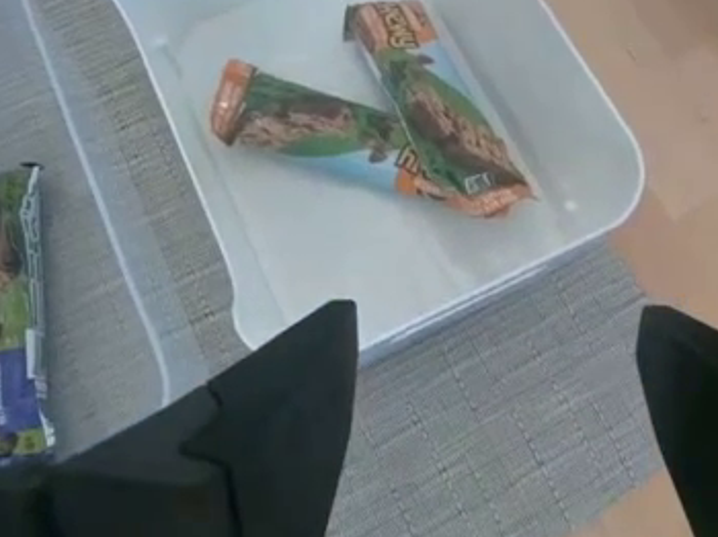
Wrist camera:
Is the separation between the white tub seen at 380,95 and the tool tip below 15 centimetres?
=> No.
